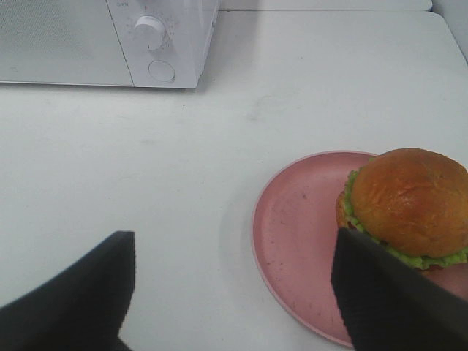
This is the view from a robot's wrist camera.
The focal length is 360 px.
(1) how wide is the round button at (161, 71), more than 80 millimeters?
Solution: no
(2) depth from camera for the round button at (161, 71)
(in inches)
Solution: approximately 19.9 inches
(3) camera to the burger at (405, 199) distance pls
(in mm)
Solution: approximately 291 millimeters
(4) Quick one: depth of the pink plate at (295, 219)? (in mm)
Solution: approximately 395 millimeters
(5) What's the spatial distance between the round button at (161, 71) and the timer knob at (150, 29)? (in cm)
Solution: approximately 7.4 centimeters
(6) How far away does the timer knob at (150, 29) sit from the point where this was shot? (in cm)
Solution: approximately 44.0 centimeters
